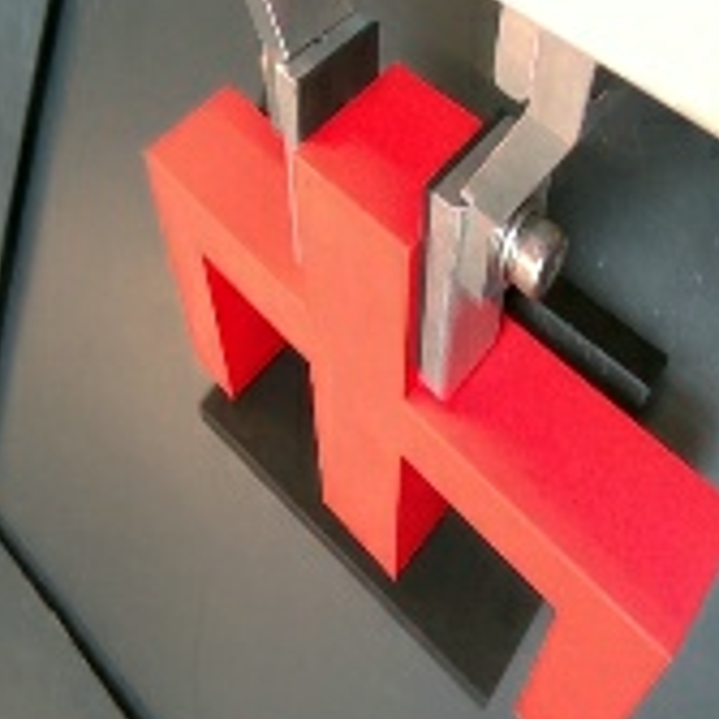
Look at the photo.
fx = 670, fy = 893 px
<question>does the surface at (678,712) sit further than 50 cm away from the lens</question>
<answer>No.</answer>
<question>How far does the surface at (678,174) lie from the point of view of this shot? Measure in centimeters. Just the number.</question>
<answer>19.1</answer>
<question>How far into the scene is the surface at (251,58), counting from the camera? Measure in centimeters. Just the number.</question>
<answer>25.5</answer>
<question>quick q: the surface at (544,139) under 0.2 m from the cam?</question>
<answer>Yes.</answer>
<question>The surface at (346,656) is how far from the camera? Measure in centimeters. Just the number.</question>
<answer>25.7</answer>
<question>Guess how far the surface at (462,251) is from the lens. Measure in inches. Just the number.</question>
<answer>4.5</answer>
